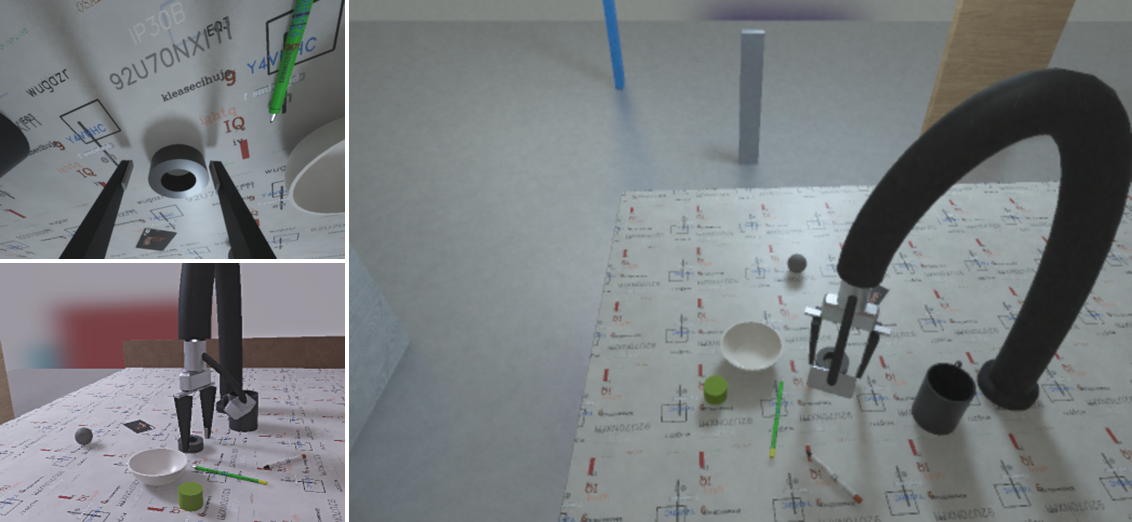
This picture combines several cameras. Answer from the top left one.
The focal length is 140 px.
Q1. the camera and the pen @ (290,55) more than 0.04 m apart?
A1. yes

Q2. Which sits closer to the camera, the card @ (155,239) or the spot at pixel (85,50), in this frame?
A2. The spot at pixel (85,50) is closer.

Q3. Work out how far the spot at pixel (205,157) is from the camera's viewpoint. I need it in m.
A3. I'd say 0.132 m.

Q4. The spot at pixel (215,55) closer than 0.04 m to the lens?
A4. no

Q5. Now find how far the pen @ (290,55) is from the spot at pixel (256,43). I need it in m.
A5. Estimated: 0.020 m.

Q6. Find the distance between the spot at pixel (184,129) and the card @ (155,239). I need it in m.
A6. Estimated: 0.230 m.

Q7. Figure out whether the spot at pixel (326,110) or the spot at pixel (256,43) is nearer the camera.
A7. The spot at pixel (256,43) is closer to the camera.

